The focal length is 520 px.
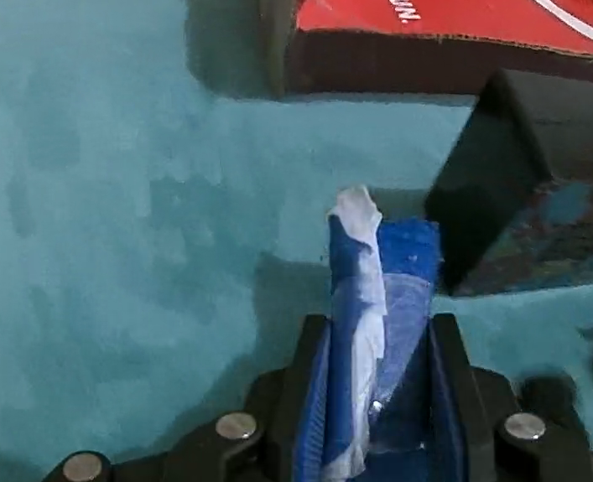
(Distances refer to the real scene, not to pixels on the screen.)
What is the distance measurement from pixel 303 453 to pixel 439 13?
25.6cm

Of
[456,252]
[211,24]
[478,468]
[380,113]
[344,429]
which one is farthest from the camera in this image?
[211,24]

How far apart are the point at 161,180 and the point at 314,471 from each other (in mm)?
120

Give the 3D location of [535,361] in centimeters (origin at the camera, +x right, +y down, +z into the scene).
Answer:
(7.7, 4.1, 15.3)

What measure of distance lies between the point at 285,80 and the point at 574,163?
0.122 meters

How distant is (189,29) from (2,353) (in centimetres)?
16.8

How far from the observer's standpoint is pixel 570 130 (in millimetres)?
120

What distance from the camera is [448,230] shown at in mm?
164

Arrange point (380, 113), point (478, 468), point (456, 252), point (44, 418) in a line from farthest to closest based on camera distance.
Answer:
point (380, 113)
point (456, 252)
point (44, 418)
point (478, 468)

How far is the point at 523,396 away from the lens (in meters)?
0.144

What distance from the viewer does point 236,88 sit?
20.9 centimetres

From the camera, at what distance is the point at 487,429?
78 millimetres

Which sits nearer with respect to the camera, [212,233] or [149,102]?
[212,233]

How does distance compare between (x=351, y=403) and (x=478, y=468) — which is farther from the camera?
(x=351, y=403)

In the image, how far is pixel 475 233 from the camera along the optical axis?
14.5 cm

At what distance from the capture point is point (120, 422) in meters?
0.129

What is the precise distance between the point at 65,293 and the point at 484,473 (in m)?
0.128

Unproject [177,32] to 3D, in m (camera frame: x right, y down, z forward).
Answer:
(-0.060, -0.098, 0.228)

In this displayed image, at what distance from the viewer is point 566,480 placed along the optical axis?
0.062 meters

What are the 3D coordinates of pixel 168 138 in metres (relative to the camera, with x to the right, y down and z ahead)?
(-0.049, -0.038, 0.188)

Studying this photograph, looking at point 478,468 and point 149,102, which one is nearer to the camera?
point 478,468

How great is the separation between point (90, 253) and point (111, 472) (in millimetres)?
96

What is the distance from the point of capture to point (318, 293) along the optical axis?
16.0cm
